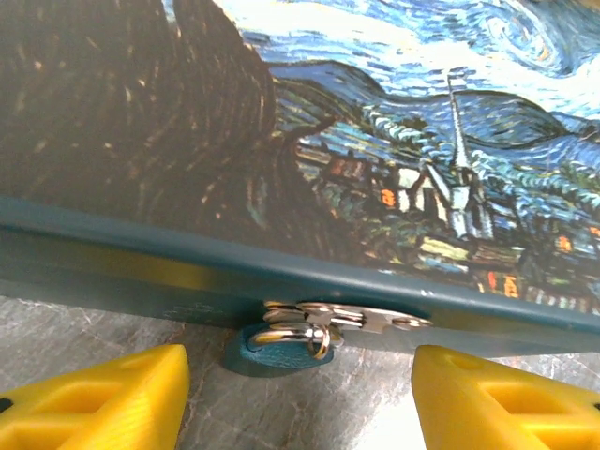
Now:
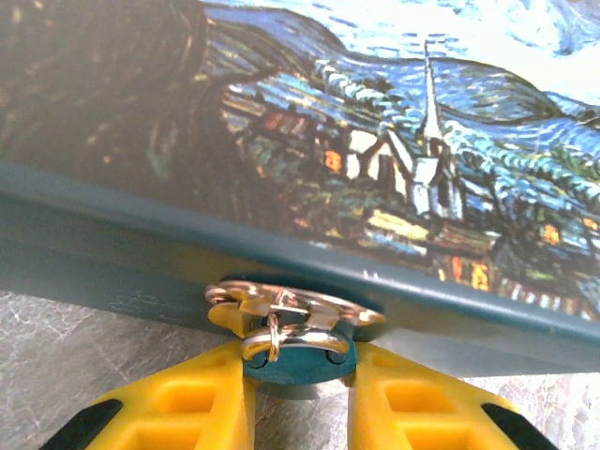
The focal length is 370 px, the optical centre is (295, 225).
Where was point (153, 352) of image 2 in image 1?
hidden
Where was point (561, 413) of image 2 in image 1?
hidden
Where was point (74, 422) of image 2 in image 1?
on the gripper
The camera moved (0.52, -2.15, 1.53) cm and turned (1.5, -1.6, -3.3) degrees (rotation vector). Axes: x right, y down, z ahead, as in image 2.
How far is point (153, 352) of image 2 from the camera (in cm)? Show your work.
In image 1: hidden, so can't triangulate
Depth by eye ≈ 10.1 cm
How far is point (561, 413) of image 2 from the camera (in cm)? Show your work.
In image 1: hidden, so can't triangulate
Depth by eye ≈ 13.6 cm
